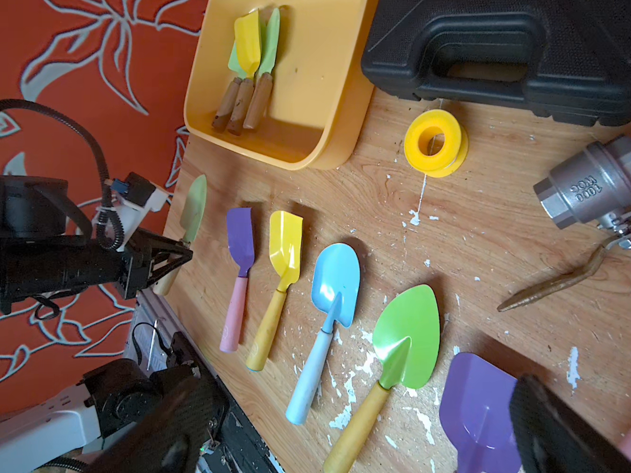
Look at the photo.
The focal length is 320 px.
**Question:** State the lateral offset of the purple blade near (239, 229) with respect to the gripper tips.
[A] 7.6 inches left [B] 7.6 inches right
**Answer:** A

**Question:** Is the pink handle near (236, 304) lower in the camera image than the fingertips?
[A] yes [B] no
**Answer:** B

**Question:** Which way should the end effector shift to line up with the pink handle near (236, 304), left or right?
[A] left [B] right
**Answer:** A

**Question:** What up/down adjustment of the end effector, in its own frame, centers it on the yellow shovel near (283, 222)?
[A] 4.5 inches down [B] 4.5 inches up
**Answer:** A

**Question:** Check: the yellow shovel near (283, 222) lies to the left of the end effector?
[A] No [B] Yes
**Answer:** B

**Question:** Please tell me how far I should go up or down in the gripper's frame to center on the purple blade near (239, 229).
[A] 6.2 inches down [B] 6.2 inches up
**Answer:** A

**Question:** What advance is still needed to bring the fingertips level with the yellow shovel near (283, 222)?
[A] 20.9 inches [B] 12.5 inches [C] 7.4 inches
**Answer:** B

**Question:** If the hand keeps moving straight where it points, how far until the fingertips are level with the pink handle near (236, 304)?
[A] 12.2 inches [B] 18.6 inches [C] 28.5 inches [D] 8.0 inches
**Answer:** A

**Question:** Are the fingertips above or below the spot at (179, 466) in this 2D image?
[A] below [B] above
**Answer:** B

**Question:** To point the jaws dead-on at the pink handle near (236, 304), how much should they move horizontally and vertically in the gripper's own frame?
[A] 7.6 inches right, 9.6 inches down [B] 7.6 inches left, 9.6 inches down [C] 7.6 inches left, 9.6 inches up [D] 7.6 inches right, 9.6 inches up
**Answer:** B

